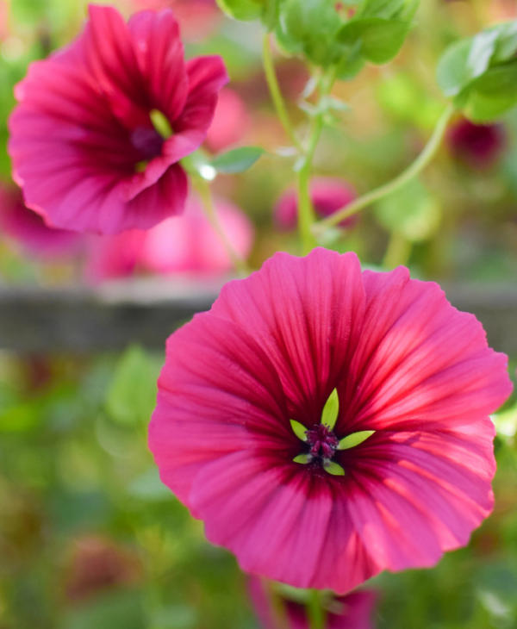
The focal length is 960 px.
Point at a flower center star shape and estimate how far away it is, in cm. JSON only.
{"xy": [326, 440], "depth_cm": 24.0}
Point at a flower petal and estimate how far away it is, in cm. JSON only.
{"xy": [214, 402], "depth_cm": 22.0}
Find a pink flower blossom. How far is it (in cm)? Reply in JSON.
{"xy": [374, 390], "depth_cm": 23.1}
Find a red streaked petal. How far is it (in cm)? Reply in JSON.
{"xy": [302, 321], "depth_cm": 22.6}
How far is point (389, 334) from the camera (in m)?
0.22
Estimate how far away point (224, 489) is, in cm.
21.1
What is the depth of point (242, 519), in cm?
21.0
